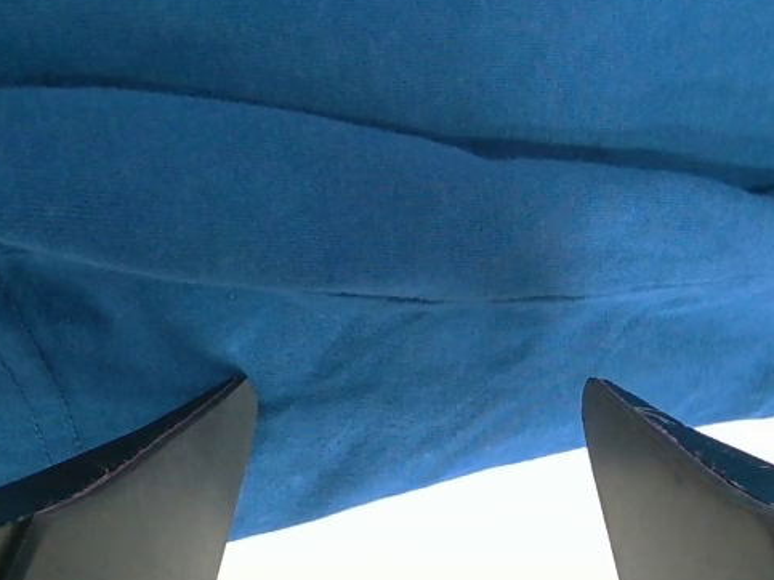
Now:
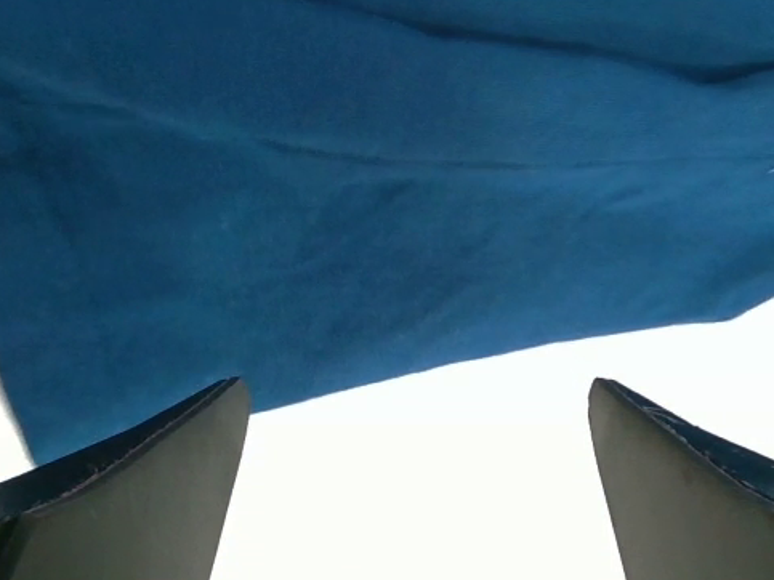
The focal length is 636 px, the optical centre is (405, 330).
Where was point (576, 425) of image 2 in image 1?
hidden
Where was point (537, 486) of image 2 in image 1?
[560, 577]
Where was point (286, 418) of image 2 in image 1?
[300, 539]
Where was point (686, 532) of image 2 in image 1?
on the gripper
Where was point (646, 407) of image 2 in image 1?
on the gripper
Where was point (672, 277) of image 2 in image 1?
[720, 381]
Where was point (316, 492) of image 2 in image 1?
out of view
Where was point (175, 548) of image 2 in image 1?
on the gripper
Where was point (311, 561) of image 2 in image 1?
out of view
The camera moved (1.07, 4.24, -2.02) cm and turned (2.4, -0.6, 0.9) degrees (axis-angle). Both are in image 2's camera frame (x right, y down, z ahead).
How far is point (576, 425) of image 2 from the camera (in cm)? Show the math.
Match in image 1: hidden, so can't triangulate
Depth by eye ≈ 25.7 cm
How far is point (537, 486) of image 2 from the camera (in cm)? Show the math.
Match in image 1: (560, 577)
Lens distortion: small
Without the rotation = (560, 577) rotated by (-2.4, 0.6, -0.9) degrees = (574, 606)
Parallax in y = 606 − 486 = 120 px
Pixels from centre = 606 − 330 = 276 px
Depth = (focal length × move down − pixels from centre × move ahead) ÷ parallax = (636 × 4.24 − 276 × (-2.02)) ÷ 120 = (2696.64 − (-557.52)) ÷ 120 = 3254.16 ÷ 120 = 27.1 cm
